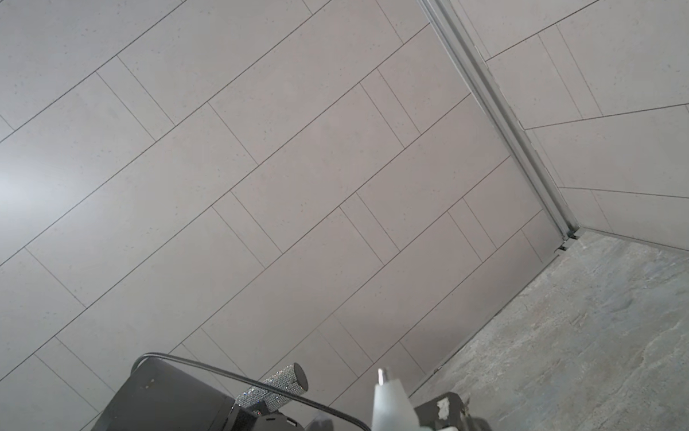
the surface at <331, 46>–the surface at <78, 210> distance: 0.463 metres
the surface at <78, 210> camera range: 0.659 metres
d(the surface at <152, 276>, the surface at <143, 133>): 0.215 metres
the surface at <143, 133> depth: 0.655 metres
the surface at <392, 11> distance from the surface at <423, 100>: 0.150 metres
